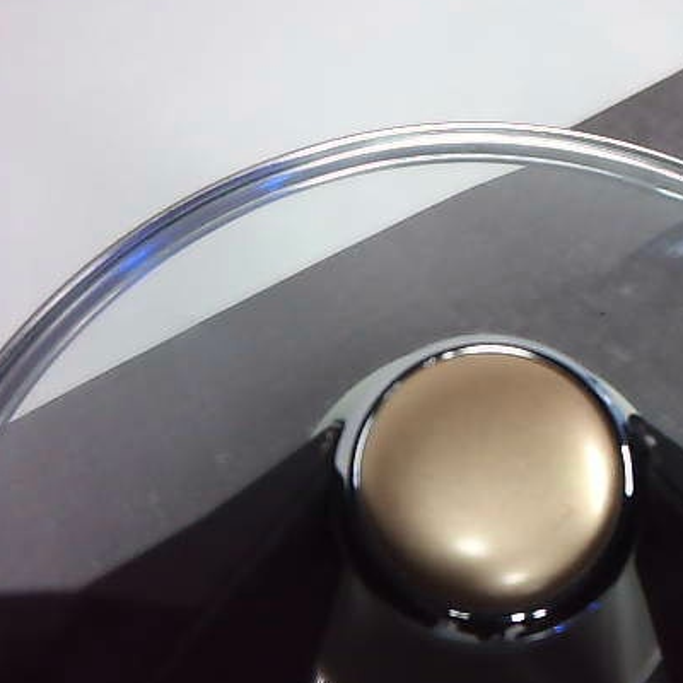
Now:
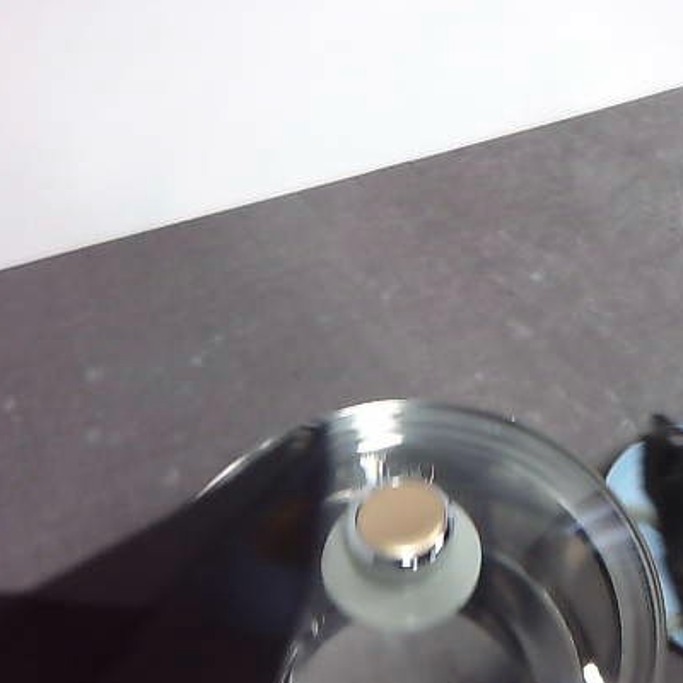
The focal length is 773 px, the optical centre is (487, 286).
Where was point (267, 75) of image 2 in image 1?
[330, 130]
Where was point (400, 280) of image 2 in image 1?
[490, 315]
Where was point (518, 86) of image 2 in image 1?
[581, 74]
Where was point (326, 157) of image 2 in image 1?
[400, 191]
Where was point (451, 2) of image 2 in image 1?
[499, 12]
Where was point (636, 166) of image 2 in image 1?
out of view
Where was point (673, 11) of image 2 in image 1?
out of view
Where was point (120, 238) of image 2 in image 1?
[222, 308]
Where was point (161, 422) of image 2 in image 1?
hidden
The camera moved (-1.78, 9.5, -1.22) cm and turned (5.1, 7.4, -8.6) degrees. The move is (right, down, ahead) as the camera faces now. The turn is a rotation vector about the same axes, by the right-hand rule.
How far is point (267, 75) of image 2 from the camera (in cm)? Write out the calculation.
Same point in image 1: (330, 130)
Lens distortion: small
Corrected for the turn = (330, 130) rotated by (-5.1, -7.4, 8.6) degrees = (247, 167)
Disparity in y = 167 − 75 = 92 px
Pixels from centre = 167 − 286 = -119 px
Depth = (focal length × move down − pixels from centre × move ahead) ÷ disparity = (773 × 9.5 − (-119) × (-1.22)) ÷ 92 = (7343.5 − 145.18) ÷ 92 = 7198.32 ÷ 92 = 78.2 cm
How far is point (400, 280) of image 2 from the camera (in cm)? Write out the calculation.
Same point in image 1: (490, 315)
Lens distortion: small
Corrected for the turn = (490, 315) rotated by (-5.1, -7.4, 8.6) degrees = (380, 377)
Disparity in y = 377 − 280 = 97 px
Pixels from centre = 377 − 286 = 91 px
Depth = (focal length × move down − pixels from centre × move ahead) ÷ disparity = (773 × 9.5 − 91 × (-1.22)) ÷ 97 = (7343.5 − (-111.02)) ÷ 97 = 7454.52 ÷ 97 = 76.9 cm
